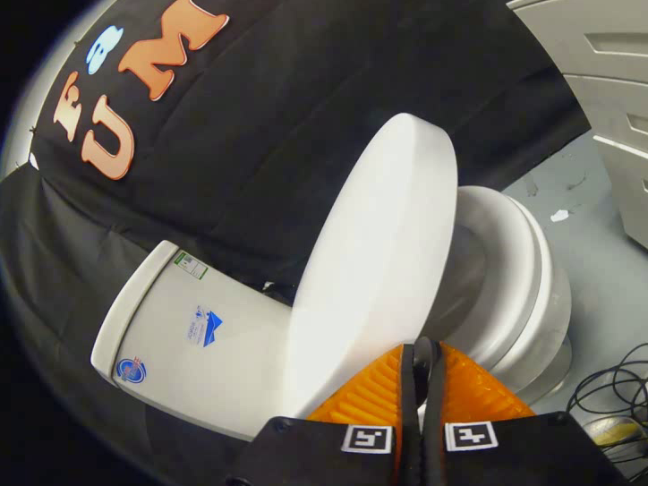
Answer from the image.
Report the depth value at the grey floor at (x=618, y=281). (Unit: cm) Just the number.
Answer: 38.3
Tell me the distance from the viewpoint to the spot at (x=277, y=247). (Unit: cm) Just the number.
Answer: 124.3
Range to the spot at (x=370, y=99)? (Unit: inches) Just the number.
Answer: 31.4
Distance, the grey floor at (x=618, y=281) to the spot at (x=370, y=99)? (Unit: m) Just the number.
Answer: 0.890
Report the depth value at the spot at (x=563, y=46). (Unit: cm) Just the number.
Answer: 18.3
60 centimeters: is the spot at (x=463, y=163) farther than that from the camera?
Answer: yes
